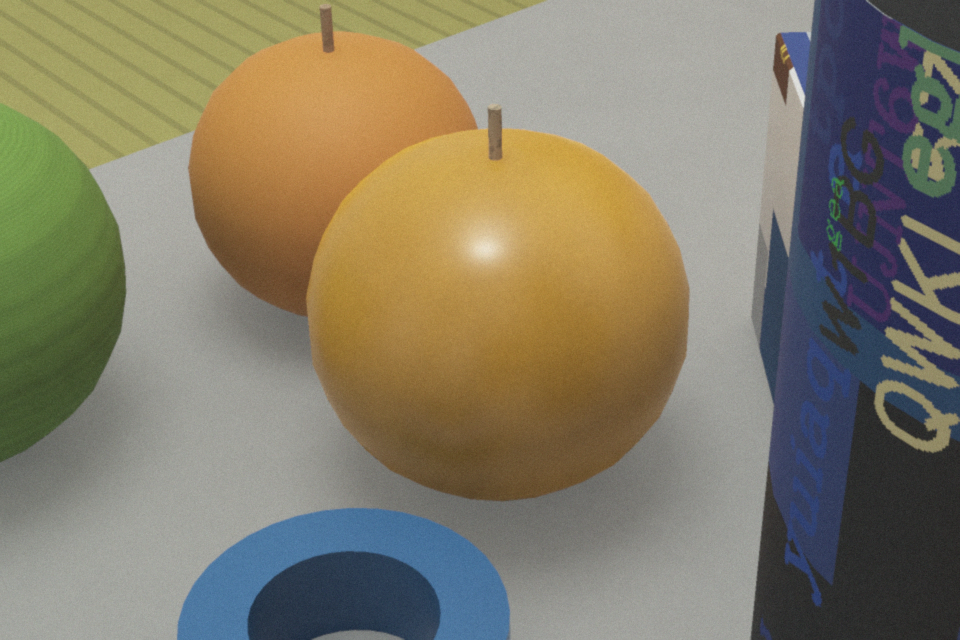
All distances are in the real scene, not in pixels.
- What distance is there between the spot at pixel column 636, row 194 and the spot at pixel column 410, row 478?
- 68 mm
- Compared with the spot at pixel column 636, row 194, is the spot at pixel column 955, row 202 farther from the camera? Yes or no?
- No
- depth of the spot at pixel column 410, row 478
- 309 mm
- Say whether the spot at pixel column 411, row 136 is located less than 100 mm from the camera that shot this. Yes or no?
- No
- please estimate depth for the spot at pixel column 241, row 227
- 347 mm
- For this image, determine the depth of the spot at pixel column 127, row 305.
- 385 mm
- What's the distance between the spot at pixel column 127, row 305 and the spot at pixel column 241, row 227?
- 52 mm
- Work out how far the spot at pixel column 955, row 202 is from the spot at pixel column 411, row 136.
- 206 mm
